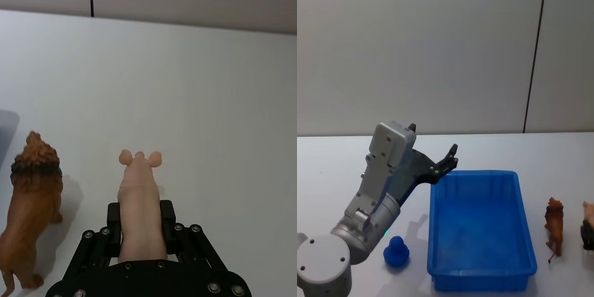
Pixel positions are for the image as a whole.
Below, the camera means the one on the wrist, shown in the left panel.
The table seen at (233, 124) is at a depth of 0.285 metres.
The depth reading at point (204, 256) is 0.128 metres.
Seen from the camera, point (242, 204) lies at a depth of 0.228 metres.
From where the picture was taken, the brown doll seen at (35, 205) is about 0.149 metres away.
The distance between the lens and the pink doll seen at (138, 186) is 0.164 metres.
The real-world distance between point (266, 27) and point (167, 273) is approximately 0.452 metres.
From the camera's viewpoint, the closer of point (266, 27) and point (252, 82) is point (252, 82).
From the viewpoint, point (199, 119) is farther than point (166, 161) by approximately 0.038 metres.
